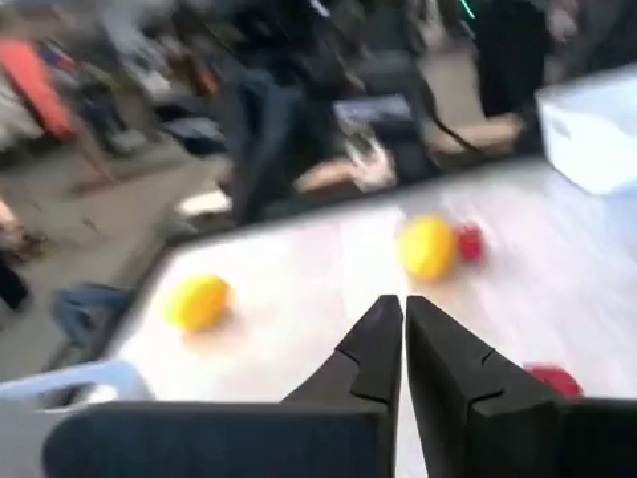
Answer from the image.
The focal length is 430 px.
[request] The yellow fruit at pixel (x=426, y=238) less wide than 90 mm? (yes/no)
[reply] Yes.
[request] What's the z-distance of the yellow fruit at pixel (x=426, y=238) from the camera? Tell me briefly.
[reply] I'd say 389 mm.
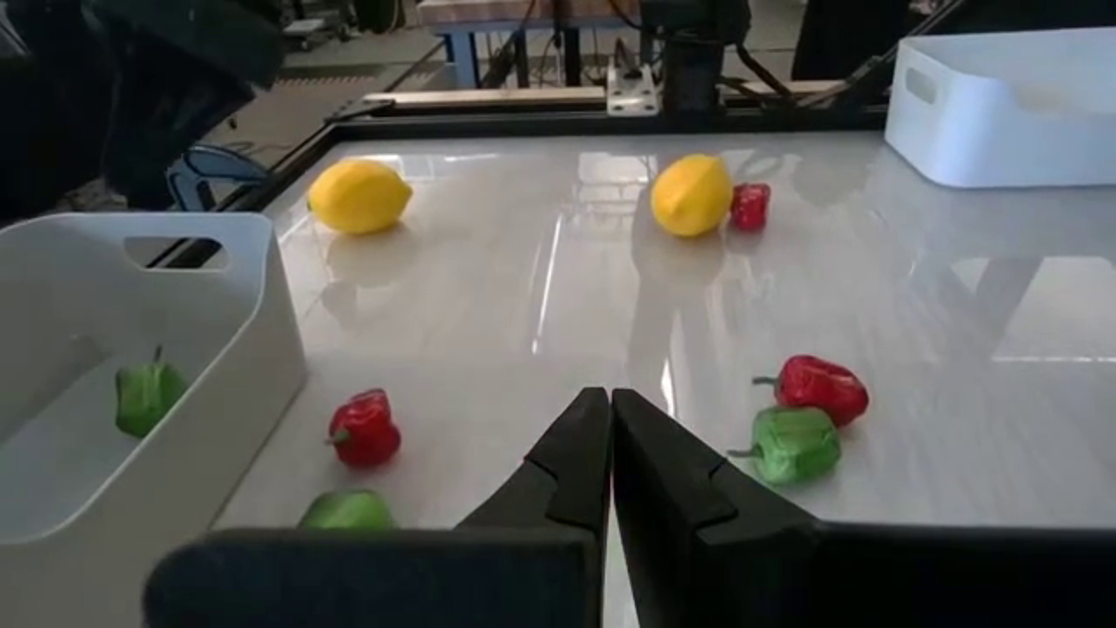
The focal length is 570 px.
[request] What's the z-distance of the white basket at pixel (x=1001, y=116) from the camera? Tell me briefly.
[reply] I'd say 375 mm.
